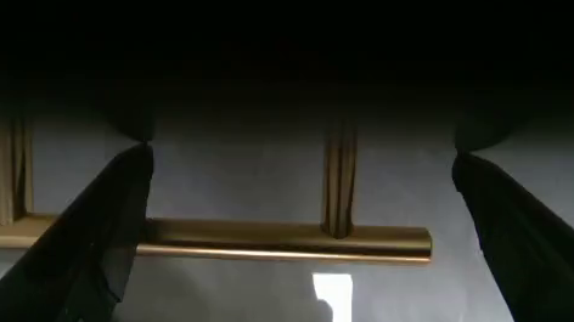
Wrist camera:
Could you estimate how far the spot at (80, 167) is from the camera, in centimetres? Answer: Seen from the camera, the spot at (80, 167) lies at a depth of 52.8 centimetres.
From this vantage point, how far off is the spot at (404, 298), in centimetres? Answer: The distance from the camera to the spot at (404, 298) is 57.9 centimetres.
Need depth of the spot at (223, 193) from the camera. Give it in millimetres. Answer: The z-distance from the camera to the spot at (223, 193) is 529 millimetres.
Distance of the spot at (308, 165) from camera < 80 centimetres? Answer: Yes.
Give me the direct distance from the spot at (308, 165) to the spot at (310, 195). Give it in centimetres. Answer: Taking depth into account, the spot at (308, 165) and the spot at (310, 195) are 4.0 centimetres apart.
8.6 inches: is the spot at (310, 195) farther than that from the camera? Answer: Yes.
